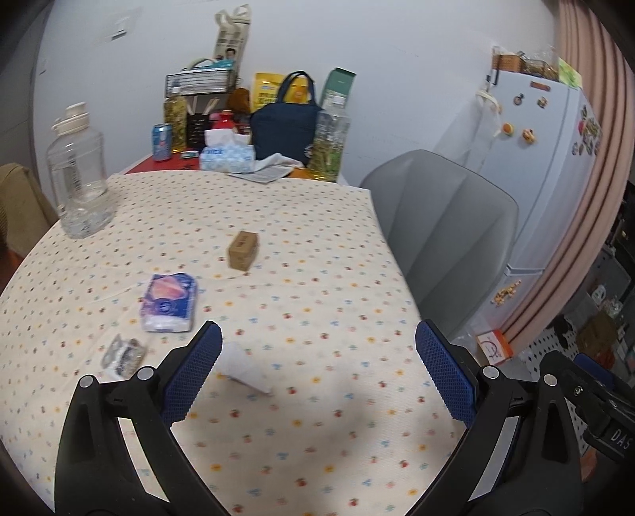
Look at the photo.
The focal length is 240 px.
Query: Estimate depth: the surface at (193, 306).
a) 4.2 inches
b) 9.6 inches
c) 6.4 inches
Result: b
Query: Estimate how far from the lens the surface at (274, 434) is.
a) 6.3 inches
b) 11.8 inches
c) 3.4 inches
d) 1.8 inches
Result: a
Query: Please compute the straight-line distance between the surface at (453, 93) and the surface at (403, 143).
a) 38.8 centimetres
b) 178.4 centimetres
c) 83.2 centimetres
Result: a
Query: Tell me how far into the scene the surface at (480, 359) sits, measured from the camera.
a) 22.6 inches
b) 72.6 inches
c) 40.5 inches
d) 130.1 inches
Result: c
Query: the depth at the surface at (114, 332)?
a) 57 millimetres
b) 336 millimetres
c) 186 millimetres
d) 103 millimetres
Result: c
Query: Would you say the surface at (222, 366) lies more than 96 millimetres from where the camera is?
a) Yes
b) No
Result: a
